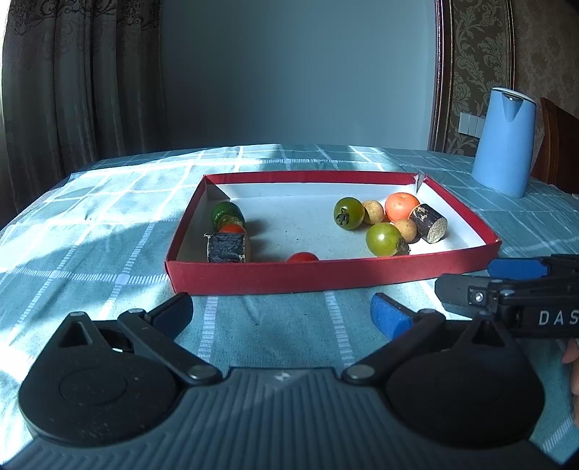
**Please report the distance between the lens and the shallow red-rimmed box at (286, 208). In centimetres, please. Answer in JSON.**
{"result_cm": 32.6}

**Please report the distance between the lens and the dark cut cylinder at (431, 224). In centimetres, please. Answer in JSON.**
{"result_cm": 25.1}

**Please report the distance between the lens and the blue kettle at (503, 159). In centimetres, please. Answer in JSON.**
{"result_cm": 41.5}

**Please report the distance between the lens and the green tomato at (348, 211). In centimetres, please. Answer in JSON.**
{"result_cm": 27.0}

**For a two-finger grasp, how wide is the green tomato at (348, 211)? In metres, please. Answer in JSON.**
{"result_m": 0.032}

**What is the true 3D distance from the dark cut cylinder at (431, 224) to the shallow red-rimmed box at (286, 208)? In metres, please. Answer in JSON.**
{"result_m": 0.169}

